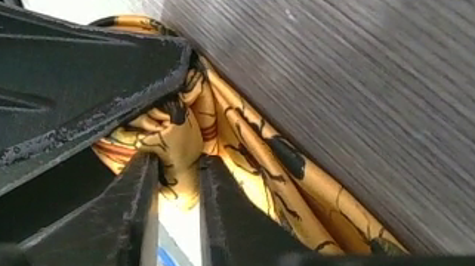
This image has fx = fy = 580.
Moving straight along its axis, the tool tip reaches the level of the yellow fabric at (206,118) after 0.3 inches.
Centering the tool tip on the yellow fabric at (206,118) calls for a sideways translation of 0.3 inches to the right.
